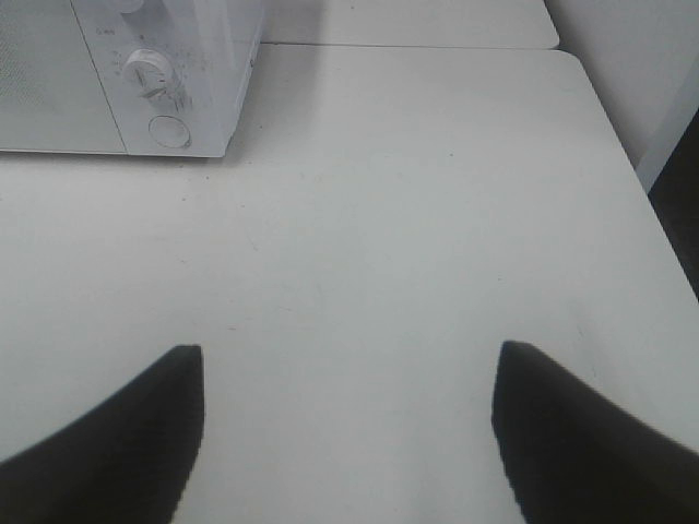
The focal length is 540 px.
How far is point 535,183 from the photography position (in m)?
0.529

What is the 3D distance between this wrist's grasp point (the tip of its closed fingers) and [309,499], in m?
0.246

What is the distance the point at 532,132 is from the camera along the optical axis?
58.6 centimetres

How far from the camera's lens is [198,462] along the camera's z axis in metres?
0.347

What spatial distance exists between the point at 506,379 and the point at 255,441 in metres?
0.278

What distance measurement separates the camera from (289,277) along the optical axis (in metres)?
0.446

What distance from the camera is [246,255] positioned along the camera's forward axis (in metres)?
0.462

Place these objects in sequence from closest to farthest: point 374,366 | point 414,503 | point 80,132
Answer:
point 414,503 < point 374,366 < point 80,132

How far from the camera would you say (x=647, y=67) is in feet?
1.900

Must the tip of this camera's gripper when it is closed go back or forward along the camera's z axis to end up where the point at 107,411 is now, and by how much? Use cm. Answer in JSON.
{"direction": "back", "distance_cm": 3.2}

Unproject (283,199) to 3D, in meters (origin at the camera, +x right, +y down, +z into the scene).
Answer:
(-0.061, -0.039, 0.510)

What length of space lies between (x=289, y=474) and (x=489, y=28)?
24.63 inches

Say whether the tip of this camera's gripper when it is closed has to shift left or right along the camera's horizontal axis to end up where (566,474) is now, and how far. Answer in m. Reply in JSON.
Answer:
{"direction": "right", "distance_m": 0.035}

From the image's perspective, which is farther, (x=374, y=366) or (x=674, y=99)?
(x=674, y=99)

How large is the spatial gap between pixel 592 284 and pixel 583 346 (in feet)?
0.208

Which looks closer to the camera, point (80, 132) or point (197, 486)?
point (197, 486)

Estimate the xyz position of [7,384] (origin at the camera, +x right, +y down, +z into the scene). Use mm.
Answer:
(-236, 100, 380)

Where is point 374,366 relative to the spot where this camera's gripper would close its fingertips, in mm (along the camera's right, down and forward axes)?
(18, 59, 271)

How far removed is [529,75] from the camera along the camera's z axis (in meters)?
0.661

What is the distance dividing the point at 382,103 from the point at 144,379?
1.823 feet

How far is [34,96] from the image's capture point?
48.1cm

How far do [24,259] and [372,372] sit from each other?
0.998ft

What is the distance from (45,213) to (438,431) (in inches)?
15.22

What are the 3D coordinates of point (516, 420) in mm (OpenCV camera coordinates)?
(33, 36, 109)

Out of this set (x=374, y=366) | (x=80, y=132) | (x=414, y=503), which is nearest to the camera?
(x=414, y=503)

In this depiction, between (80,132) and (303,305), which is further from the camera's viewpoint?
(80,132)

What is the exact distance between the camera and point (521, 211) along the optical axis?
50.2 cm
